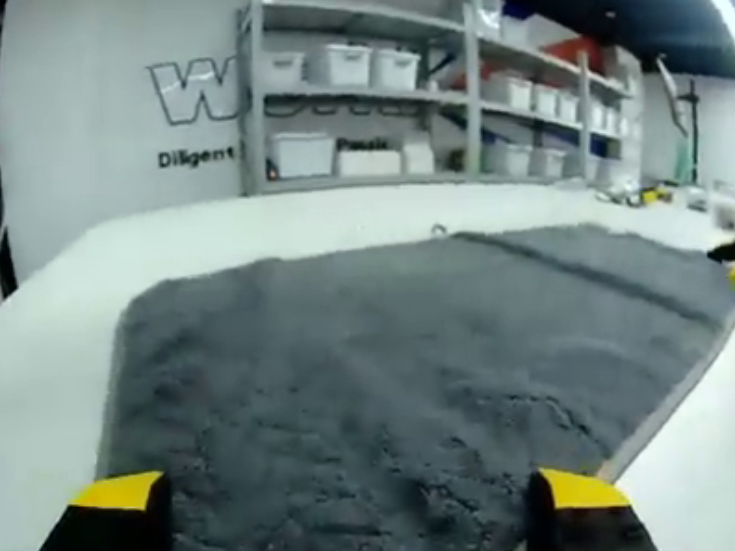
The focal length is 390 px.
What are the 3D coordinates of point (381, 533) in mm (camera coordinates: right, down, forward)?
(5, 75, 98)

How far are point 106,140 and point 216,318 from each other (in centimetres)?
259.4

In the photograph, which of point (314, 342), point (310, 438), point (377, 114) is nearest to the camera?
point (310, 438)

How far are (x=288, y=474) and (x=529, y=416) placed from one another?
3.98 inches

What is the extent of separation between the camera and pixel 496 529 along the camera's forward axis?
0.315 ft

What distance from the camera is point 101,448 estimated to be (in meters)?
0.124

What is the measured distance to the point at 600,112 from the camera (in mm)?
3434

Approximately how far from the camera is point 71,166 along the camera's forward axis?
1957 mm

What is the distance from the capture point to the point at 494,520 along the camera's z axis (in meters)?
0.100

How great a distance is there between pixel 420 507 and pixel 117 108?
2.808 meters

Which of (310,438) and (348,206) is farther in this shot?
(348,206)

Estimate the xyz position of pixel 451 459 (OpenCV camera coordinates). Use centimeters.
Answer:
(3.1, 6.5, 12.8)

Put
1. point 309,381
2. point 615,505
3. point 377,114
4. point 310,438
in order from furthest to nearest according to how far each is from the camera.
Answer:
1. point 377,114
2. point 309,381
3. point 310,438
4. point 615,505

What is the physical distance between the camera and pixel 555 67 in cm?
301.3

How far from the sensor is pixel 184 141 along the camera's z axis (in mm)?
2349

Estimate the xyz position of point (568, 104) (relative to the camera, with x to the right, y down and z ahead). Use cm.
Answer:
(191.2, -163.4, 312.7)

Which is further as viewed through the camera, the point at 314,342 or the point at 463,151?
the point at 463,151

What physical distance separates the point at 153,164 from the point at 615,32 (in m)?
5.201

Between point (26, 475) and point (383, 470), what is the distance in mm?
148

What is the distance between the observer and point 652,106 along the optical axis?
428.7 centimetres

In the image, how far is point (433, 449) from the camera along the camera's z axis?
134 mm

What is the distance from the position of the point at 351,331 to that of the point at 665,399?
182 millimetres

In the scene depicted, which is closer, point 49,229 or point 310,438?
point 310,438
